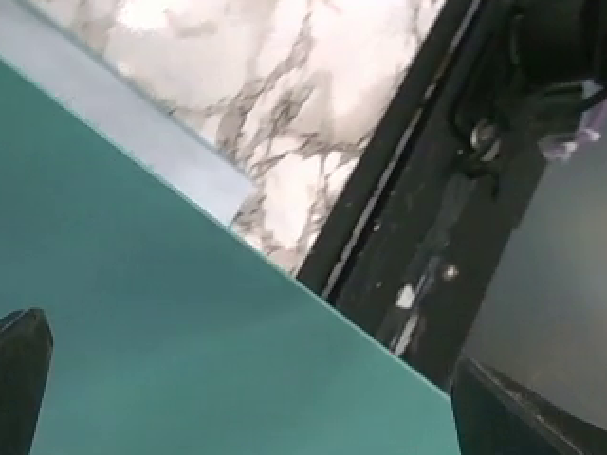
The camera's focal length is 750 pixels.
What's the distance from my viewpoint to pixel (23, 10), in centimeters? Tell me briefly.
About 32.3 centimetres from the camera.
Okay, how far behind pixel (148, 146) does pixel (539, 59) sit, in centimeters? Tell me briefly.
It's 16.9 centimetres deeper.
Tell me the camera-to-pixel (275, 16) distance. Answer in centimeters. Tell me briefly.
It's 41.8 centimetres away.
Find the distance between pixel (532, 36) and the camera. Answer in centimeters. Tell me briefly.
Depth: 53.4 centimetres.
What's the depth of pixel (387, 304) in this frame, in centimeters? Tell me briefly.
48.7 centimetres or so.
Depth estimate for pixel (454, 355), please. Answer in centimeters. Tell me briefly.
Around 52.9 centimetres.
